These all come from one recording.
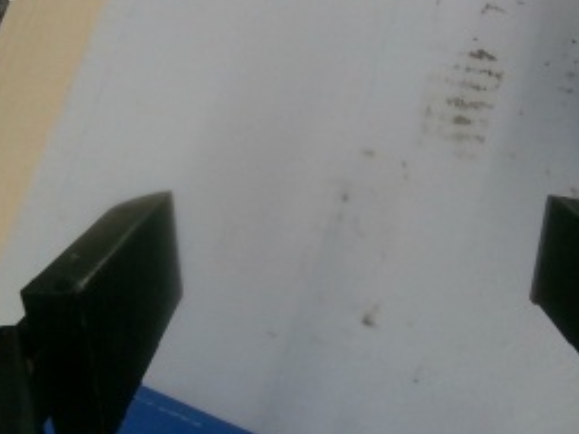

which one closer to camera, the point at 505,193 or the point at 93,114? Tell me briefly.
Going with the point at 505,193.
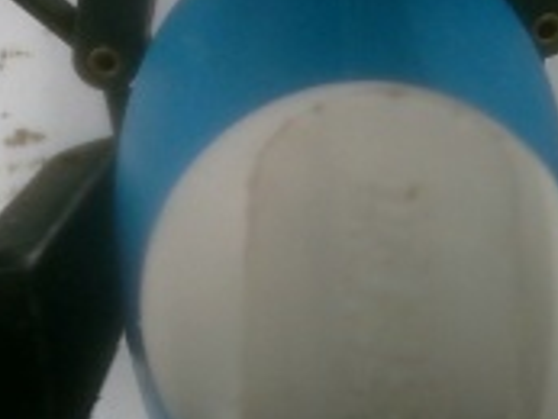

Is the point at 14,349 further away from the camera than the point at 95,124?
no
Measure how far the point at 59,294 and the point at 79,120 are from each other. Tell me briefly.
Roughly 20.8 centimetres in a straight line.
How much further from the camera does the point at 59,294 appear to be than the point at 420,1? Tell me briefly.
Close to 2.2 centimetres.
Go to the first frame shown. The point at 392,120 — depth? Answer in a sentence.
It's roughly 30.7 centimetres from the lens.
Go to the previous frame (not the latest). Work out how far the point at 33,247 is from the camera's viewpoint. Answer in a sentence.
The point at 33,247 sits about 33.4 centimetres away.
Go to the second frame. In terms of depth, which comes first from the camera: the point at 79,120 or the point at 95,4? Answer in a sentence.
The point at 95,4 is in front.
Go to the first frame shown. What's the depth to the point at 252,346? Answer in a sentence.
The point at 252,346 sits about 29.9 centimetres away.
